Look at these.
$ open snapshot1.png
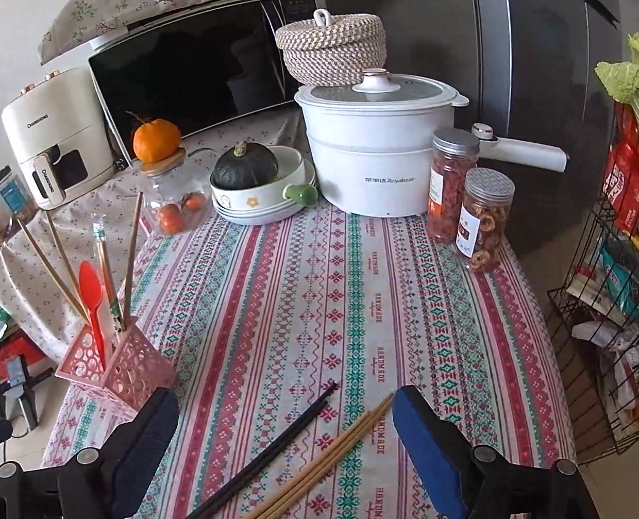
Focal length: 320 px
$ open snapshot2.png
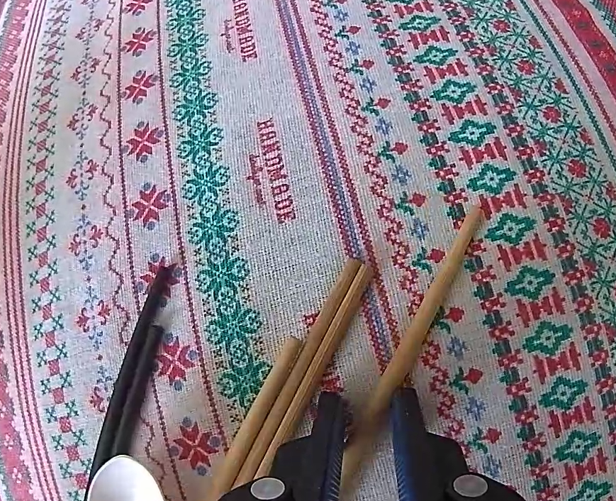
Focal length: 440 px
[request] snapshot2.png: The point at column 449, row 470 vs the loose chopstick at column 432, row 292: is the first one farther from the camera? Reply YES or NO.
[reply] NO.
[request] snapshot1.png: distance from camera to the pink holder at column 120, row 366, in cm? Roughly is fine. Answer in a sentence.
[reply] The pink holder at column 120, row 366 has a depth from the camera of 22 centimeters.
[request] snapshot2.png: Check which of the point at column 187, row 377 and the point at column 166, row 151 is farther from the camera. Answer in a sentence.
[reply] Of the point at column 187, row 377 and the point at column 166, row 151, the camera is farther from the point at column 166, row 151.
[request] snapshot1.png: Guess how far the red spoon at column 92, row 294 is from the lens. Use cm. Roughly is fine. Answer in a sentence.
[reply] Measured from the camera, the red spoon at column 92, row 294 is 21 centimeters away.
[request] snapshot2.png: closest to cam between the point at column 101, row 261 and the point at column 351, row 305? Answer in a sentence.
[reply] Of the point at column 101, row 261 and the point at column 351, row 305, the camera is closer to the point at column 351, row 305.
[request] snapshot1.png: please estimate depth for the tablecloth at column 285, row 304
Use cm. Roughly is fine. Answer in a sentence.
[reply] The tablecloth at column 285, row 304 lies at roughly 37 centimeters from the camera.
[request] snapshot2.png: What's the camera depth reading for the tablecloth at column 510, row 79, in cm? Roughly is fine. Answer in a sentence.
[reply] The depth of the tablecloth at column 510, row 79 is 14 centimeters.
